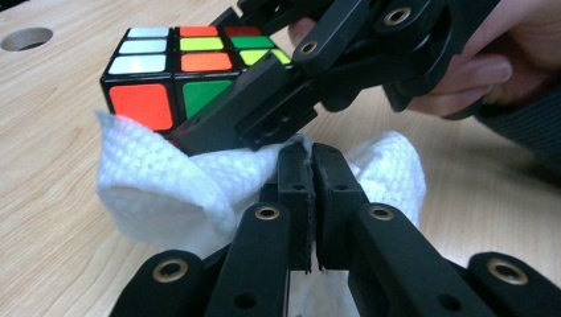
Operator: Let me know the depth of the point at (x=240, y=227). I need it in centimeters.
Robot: 6.6cm
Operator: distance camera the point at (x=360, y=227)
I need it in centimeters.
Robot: 6.8cm
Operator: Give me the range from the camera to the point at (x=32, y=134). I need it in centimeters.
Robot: 22.2cm
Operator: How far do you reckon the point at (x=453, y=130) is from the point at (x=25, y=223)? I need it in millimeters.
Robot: 308mm
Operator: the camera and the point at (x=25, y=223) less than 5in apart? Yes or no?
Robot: no
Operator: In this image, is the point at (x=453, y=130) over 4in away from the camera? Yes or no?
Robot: yes
